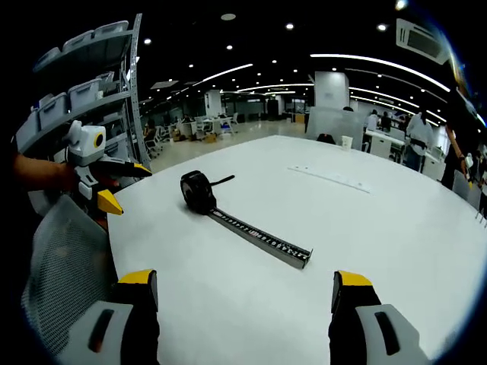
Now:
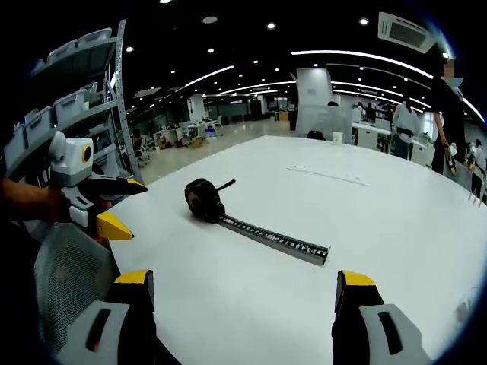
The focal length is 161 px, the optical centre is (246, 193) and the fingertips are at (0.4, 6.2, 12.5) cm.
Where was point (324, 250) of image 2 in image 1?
[305, 253]
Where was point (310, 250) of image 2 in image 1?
[290, 251]
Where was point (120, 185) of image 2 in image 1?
[127, 169]
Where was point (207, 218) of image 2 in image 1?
[198, 209]
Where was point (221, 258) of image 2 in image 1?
[203, 249]
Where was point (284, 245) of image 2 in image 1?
[266, 243]
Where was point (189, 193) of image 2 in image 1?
[184, 184]
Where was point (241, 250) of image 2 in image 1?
[225, 244]
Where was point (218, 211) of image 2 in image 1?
[209, 204]
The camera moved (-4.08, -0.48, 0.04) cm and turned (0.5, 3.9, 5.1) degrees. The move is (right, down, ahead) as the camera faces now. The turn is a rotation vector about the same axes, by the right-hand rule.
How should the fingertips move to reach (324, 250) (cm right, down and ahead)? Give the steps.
In image 1: (305, 253)
Lens distortion: too large to triangulate
Estimated depth: about 22.0 cm
Right of the camera: about 12.1 cm
Down from the camera: about 8.8 cm
From the fingertips = (right, down, depth) - fingertips = (12.1, 8.8, 22.0) - (0.4, 6.2, 12.5) = (11.7, 2.6, 9.5) cm
Would closing now pinch that exact spot? no
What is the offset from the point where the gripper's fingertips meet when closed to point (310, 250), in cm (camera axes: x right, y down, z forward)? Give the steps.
In image 1: (290, 251)
Lens distortion: too large to triangulate
Estimated depth: about 23.0 cm
Right of the camera: about 10.1 cm
Down from the camera: about 9.0 cm
From the fingertips = (right, down, depth) - fingertips = (10.1, 9.0, 23.0) - (0.4, 6.2, 12.5) = (9.7, 2.8, 10.5) cm
Would closing now pinch that exact spot? no
